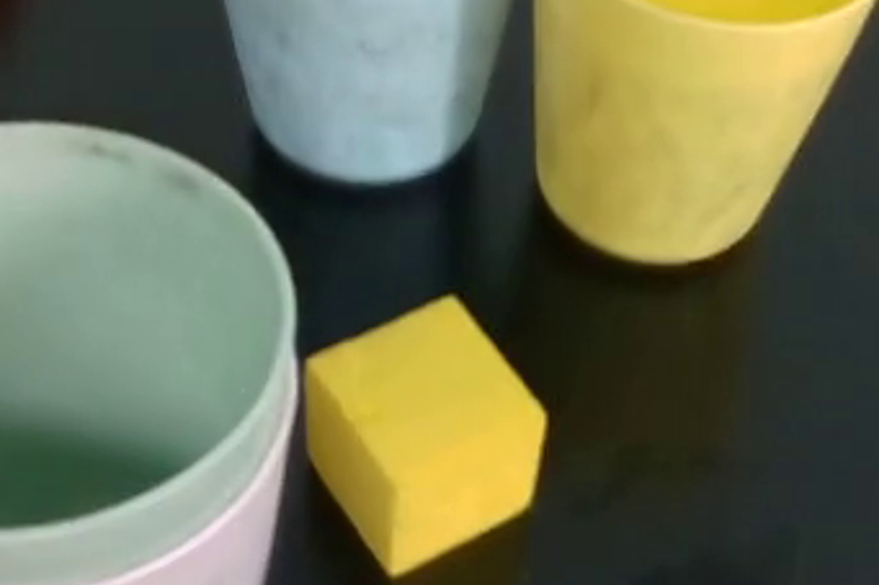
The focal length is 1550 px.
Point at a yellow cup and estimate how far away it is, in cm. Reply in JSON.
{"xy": [707, 50], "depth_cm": 31.9}
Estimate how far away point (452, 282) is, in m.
0.378
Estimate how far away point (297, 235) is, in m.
0.382
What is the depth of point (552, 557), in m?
0.334
